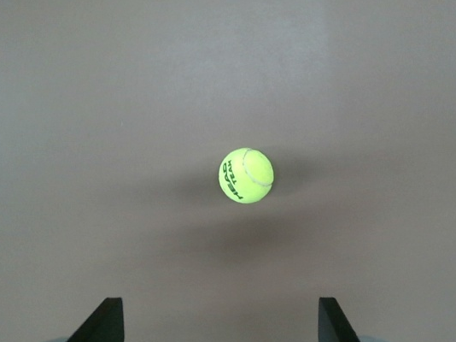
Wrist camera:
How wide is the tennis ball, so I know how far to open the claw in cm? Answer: 6.4 cm
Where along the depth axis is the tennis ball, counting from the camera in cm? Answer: 37.5 cm
